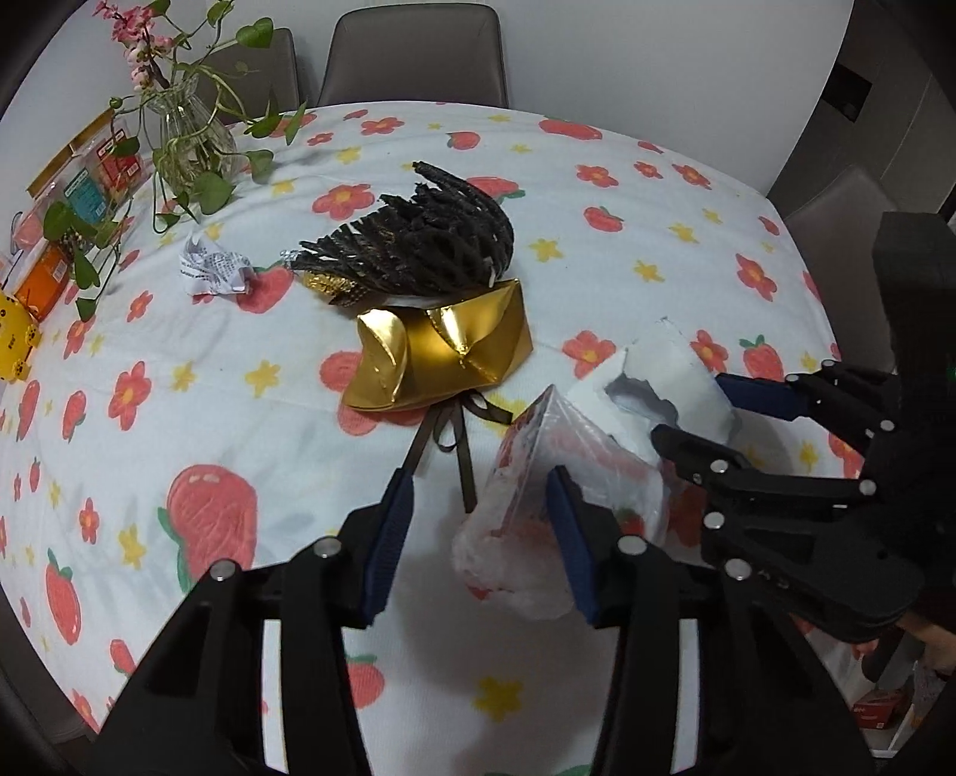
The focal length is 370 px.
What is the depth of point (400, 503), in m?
0.104
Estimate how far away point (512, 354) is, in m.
0.190
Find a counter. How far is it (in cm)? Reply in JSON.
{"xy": [628, 197], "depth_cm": 29.3}
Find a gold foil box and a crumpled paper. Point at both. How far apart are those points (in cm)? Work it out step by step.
Gold foil box: at (442, 357), depth ≈ 17.3 cm
Crumpled paper: at (213, 268), depth ≈ 20.2 cm
Offset across the image ≈ 18.8 cm
Depth offset = 20.2 - 17.3 = 2.9 cm
Distance = √(offset across the image² + depth offset²) = √(18.8² + 2.9²) = 19.0 cm
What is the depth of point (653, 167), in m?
0.332
